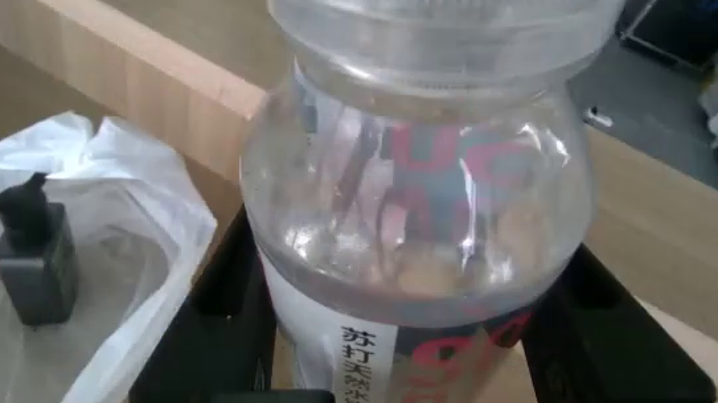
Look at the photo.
greater camera distance (the surface at x=20, y=119, the surface at x=144, y=40) = The surface at x=20, y=119
d(the surface at x=216, y=356, the surface at x=209, y=72) = 23.4 centimeters
the surface at x=216, y=356 depth from viewpoint = 7.0 centimeters
farther from lens, the surface at x=669, y=367 or the surface at x=127, y=15 = The surface at x=127, y=15
camera range to the surface at x=209, y=72 = 26.7 centimeters
lens-to-surface at x=202, y=317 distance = 7.6 centimeters
